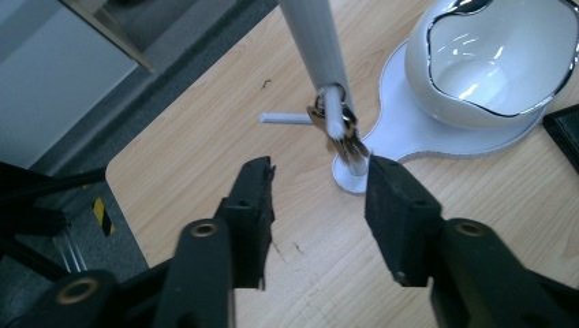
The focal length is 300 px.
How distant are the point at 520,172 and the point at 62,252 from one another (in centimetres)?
160.7

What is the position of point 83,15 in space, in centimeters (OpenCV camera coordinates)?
(-74.1, -53.4, 105.8)

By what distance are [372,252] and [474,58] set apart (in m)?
0.240

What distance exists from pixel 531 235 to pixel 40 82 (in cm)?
148.5

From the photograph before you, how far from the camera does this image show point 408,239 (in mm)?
75

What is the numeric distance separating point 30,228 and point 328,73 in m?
1.523

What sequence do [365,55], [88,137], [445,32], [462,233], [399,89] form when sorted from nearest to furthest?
[462,233]
[445,32]
[399,89]
[365,55]
[88,137]

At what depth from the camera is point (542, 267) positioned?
264 millimetres

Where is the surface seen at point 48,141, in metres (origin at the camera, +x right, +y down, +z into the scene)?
(-1.063, -0.100, 1.294)

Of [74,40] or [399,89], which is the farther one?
[74,40]

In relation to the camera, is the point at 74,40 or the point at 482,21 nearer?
the point at 482,21

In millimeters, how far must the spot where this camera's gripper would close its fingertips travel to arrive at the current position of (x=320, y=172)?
243

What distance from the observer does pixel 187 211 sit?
39.3 centimetres

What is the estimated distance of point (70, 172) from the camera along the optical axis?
4.375 ft

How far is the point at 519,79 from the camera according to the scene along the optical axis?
29.7 cm

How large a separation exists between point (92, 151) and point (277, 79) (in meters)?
1.272

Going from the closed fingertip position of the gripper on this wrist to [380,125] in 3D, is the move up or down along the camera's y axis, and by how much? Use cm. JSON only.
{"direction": "up", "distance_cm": 5.2}

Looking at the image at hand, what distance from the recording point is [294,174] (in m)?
0.364

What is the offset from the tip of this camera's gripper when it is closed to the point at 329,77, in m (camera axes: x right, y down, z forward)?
(0.013, -0.055, 0.050)

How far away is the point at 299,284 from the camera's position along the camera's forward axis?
32.1 centimetres

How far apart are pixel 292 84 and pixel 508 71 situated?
0.809 ft

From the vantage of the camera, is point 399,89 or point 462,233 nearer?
point 462,233

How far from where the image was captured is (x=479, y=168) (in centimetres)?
30.5

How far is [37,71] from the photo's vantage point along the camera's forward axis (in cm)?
108.2

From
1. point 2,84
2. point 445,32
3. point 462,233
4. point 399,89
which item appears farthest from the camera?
point 2,84

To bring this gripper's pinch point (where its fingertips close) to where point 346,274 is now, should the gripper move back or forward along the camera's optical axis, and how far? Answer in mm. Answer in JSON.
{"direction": "forward", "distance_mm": 197}

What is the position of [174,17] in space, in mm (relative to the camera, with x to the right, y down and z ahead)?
(-565, -719, 1440)
